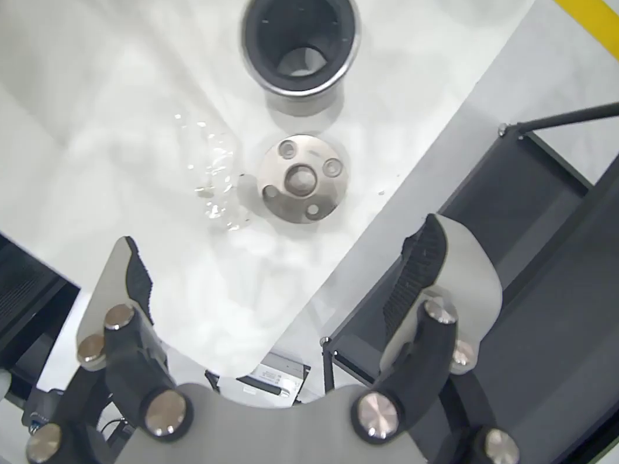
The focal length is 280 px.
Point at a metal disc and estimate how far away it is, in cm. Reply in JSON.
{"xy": [301, 178], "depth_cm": 17.6}
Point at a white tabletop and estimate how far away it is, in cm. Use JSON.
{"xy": [64, 130], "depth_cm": 20.8}
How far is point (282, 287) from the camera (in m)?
0.22
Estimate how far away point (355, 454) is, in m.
0.05
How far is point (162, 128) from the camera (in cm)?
20.0
